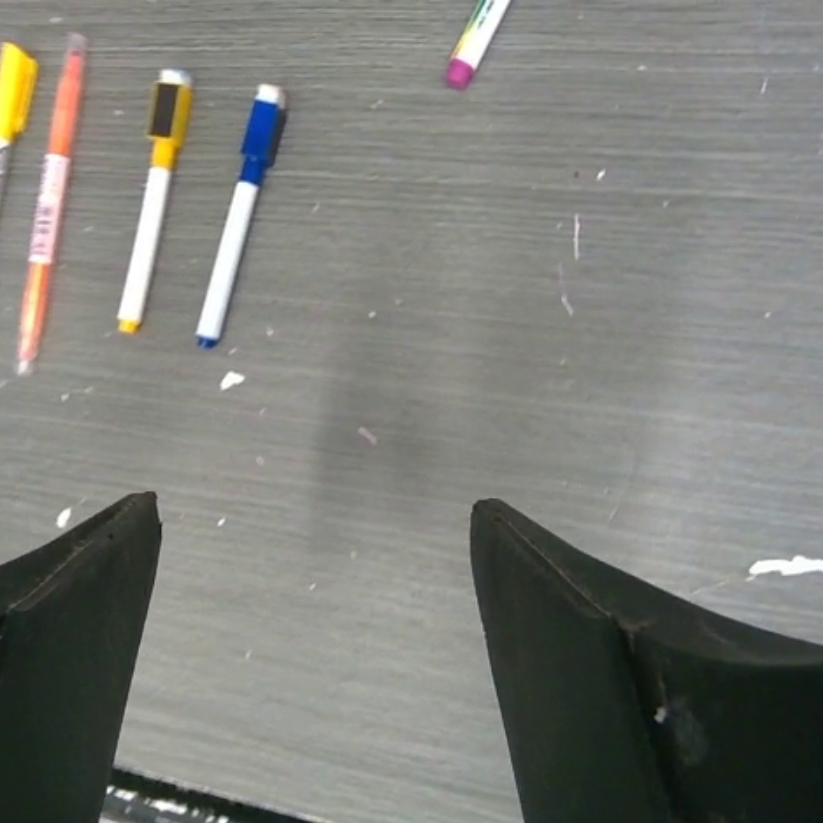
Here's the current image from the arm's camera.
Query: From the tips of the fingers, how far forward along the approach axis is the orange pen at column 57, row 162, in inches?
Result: About 8.2 inches, forward only.
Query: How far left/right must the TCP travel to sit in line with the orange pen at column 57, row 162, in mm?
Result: Probably 117 millimetres to the left.
